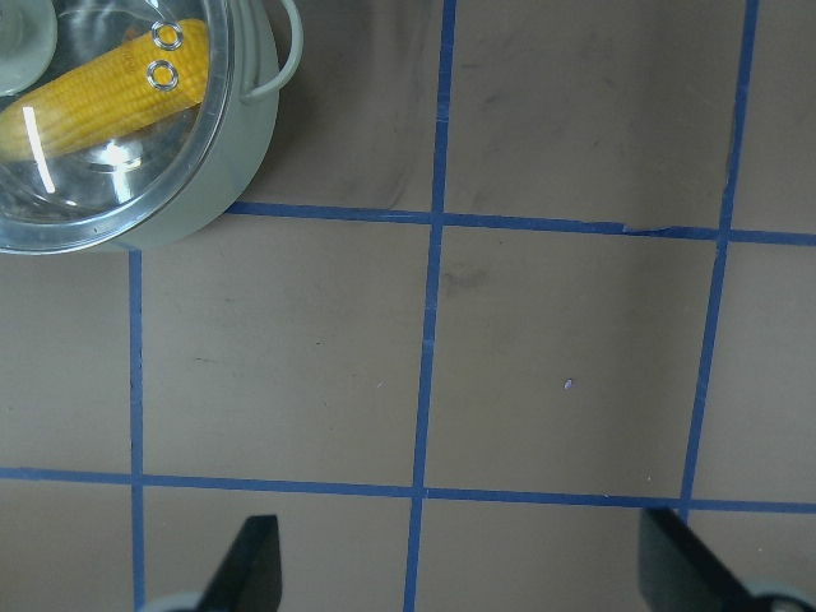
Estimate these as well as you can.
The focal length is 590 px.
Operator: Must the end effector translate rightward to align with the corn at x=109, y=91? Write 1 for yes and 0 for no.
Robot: 0
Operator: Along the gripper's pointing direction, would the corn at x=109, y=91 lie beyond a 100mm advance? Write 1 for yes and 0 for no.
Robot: 1
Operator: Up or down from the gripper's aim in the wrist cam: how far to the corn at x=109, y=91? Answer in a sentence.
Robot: In the gripper frame, the vertical correction needed to align with the corn at x=109, y=91 is 173mm up.
